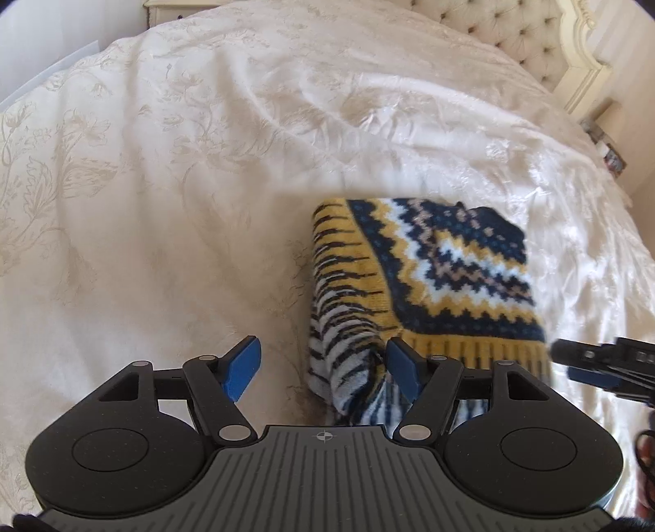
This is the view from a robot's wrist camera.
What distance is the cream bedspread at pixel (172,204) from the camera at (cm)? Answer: About 21.3 cm
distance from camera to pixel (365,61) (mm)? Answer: About 535 mm
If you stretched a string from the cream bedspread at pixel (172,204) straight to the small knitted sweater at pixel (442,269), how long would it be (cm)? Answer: About 21.9 cm
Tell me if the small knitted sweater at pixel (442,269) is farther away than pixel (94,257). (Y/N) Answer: Y
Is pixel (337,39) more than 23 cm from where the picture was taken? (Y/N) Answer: Y
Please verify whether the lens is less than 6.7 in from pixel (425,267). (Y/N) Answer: N
